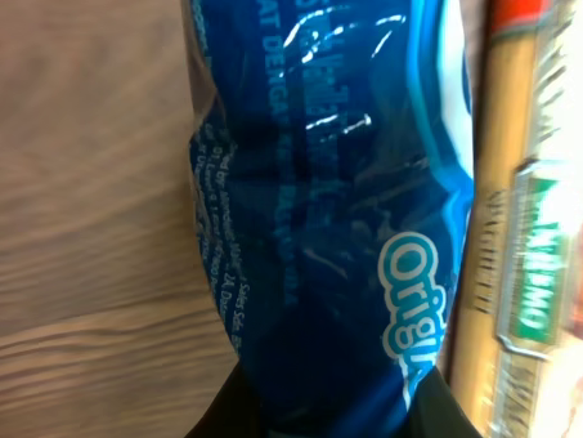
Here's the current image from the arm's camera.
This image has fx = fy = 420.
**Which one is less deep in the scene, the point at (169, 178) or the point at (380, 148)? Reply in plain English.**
Closer: the point at (380, 148)

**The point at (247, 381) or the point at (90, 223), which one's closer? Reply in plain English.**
the point at (247, 381)

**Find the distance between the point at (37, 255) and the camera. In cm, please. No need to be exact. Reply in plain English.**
Roughly 21 cm from the viewpoint.

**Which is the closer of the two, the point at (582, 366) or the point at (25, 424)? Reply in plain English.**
The point at (582, 366) is nearer.

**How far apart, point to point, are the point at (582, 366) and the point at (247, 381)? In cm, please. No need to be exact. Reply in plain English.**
Straight line: 16 cm.

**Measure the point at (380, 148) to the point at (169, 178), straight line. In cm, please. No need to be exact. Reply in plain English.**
16 cm

